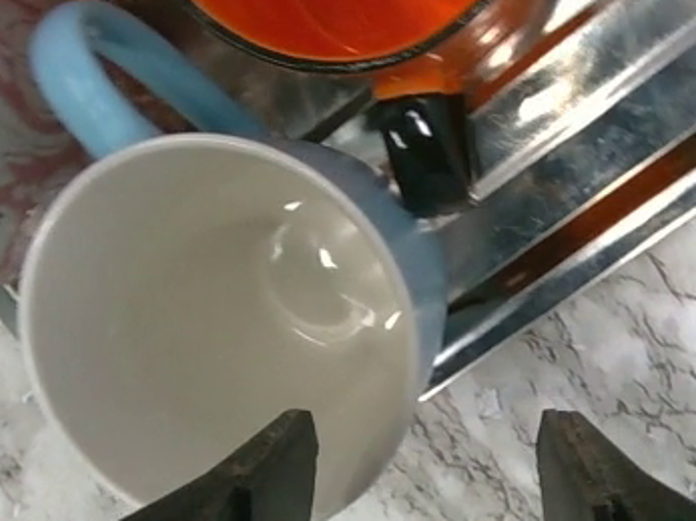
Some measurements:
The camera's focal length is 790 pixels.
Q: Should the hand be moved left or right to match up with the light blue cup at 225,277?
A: Left.
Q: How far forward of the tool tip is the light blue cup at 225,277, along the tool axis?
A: 0.074 metres.
